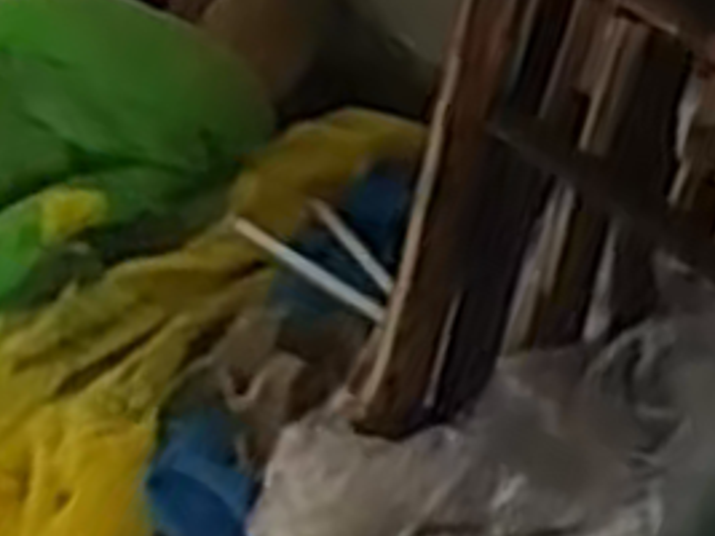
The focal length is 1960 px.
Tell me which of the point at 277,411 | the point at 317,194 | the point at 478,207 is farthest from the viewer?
the point at 317,194

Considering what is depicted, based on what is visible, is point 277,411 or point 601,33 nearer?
point 601,33

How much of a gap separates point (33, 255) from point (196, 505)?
191 millimetres

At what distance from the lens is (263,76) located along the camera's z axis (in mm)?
1105

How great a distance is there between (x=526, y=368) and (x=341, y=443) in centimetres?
8.6

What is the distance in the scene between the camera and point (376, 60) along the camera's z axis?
1.126m

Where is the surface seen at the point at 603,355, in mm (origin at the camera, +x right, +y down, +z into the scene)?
(105, 37, 835)

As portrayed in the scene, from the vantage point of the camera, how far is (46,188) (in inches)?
40.98

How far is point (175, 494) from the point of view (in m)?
0.902

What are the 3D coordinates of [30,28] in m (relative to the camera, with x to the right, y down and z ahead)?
(-0.172, -0.127, 1.058)

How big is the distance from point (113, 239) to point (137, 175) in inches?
1.75

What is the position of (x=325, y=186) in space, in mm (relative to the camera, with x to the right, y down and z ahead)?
(-17, -44, 1064)

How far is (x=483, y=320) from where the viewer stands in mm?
850

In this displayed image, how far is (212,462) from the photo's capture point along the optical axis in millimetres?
894

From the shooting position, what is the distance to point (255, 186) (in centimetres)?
106.0

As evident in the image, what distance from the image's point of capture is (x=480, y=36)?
30.07 inches

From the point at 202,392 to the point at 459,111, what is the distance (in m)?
0.238

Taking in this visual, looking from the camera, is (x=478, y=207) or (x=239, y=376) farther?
(x=239, y=376)

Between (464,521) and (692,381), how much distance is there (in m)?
0.116

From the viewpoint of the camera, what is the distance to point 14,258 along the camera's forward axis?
1.018m

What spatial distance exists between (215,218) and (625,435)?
0.334 metres

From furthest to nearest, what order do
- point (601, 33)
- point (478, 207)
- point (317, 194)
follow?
1. point (317, 194)
2. point (478, 207)
3. point (601, 33)
